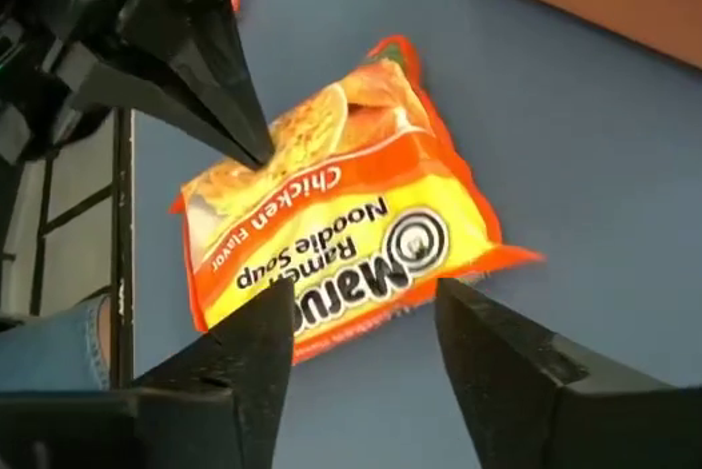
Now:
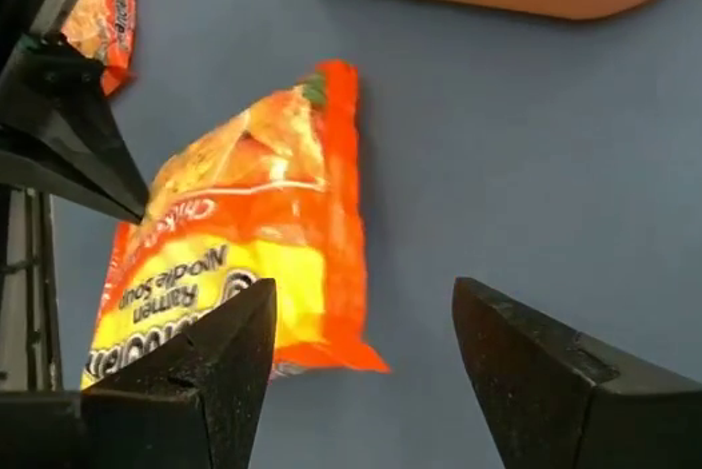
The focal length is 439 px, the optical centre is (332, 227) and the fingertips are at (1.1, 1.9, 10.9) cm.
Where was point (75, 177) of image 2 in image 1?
[198, 110]
